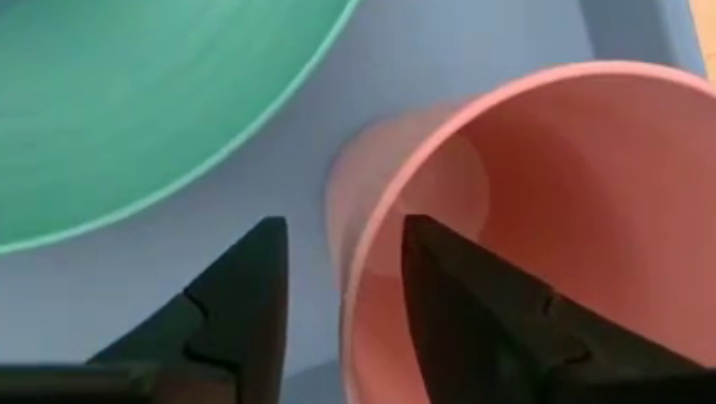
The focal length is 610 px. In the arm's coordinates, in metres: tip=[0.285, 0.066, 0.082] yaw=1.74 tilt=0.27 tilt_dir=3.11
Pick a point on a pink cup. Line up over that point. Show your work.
Pink cup: at (622, 226)
Where the gripper would land: (303, 164)
Offset right in the image ≈ 0.062 m
Offset up in the image ≈ -0.004 m
Image right, in the arm's axes = (cos(yaw), sin(yaw)) = (cos(1.74), sin(1.74)) = (-0.168, 0.986)
Image up, in the arm's axes = (-sin(yaw), cos(yaw)) = (-0.986, -0.168)
Move = offset right * image right + offset up * image up = 0.062 * (-0.168, 0.986) + (-0.004) * (-0.986, -0.168) = (-0.006, 0.062) m
Goal = tip + move = (0.285, 0.066) + (-0.006, 0.062) = (0.279, 0.128) m
Length of the move = sqrt((-0.006)^2 + 0.062^2) = 0.062 m
Lined up to begin with (within 0.02 m)? 0.062 >= 0.02, so no
